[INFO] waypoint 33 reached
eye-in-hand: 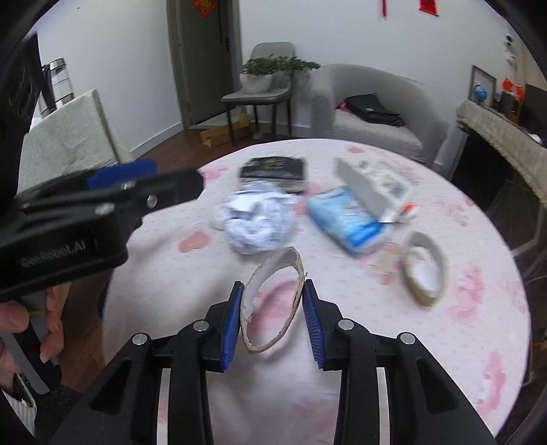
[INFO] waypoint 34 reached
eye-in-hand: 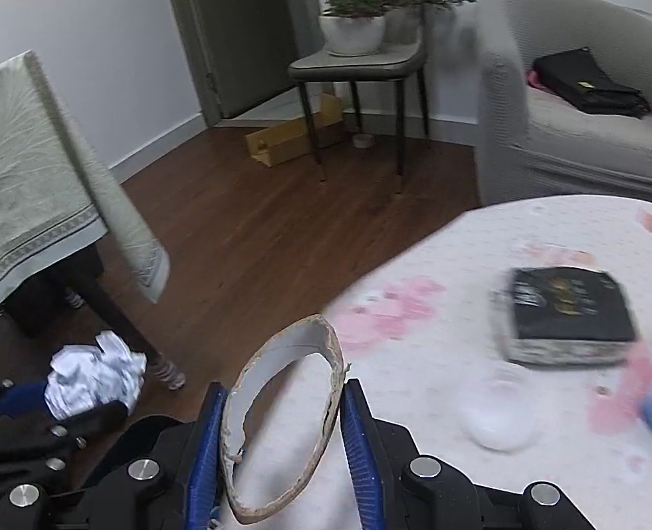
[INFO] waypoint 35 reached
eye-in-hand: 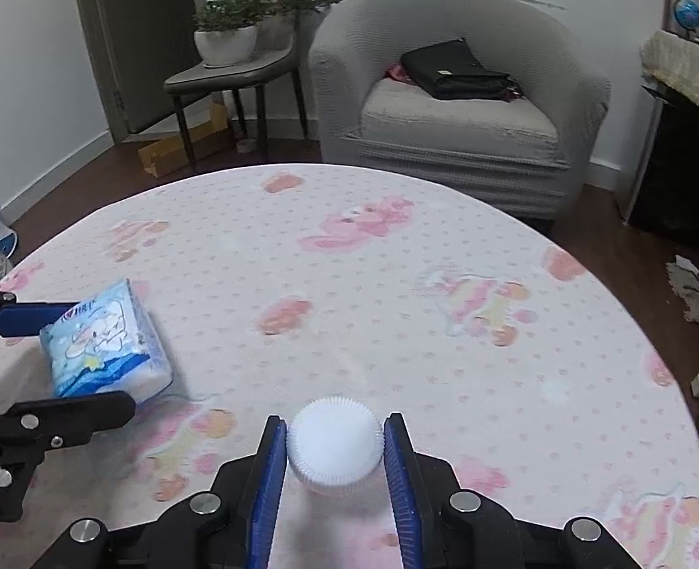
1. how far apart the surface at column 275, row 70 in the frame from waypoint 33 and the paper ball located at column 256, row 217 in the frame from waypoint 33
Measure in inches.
54.5 inches
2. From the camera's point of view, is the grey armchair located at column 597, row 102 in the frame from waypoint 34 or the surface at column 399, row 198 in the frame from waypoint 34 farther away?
the surface at column 399, row 198 in the frame from waypoint 34
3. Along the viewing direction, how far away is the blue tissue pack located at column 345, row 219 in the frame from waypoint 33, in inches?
6.6 inches
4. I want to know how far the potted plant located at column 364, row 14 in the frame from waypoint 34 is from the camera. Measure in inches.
42.3 inches
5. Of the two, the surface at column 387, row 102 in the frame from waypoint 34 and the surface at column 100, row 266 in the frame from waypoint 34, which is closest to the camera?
the surface at column 100, row 266 in the frame from waypoint 34
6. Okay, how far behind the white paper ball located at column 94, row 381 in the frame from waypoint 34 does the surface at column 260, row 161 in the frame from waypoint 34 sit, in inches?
59.3 inches
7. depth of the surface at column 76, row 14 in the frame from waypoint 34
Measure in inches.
52.1 inches
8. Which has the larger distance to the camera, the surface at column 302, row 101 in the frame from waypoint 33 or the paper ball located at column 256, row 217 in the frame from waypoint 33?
the surface at column 302, row 101 in the frame from waypoint 33
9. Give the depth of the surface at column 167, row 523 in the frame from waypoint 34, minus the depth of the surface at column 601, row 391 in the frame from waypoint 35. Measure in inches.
-3.8 inches
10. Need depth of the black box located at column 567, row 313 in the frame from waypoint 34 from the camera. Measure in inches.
6.7 inches
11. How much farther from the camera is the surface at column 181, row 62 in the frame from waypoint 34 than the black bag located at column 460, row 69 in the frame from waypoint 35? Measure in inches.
36.9 inches
